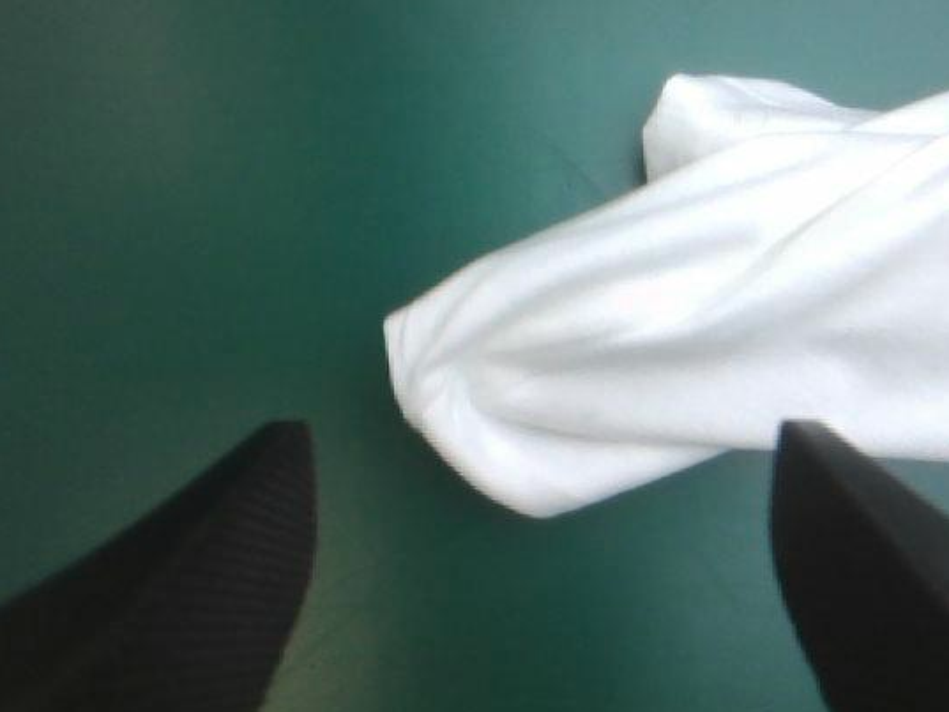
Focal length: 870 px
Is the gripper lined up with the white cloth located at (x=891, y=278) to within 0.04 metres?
Nope.
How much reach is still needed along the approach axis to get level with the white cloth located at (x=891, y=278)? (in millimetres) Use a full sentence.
Counting only the direction the gripper points, the white cloth located at (x=891, y=278) is ahead of the jaw tips by 102 millimetres.
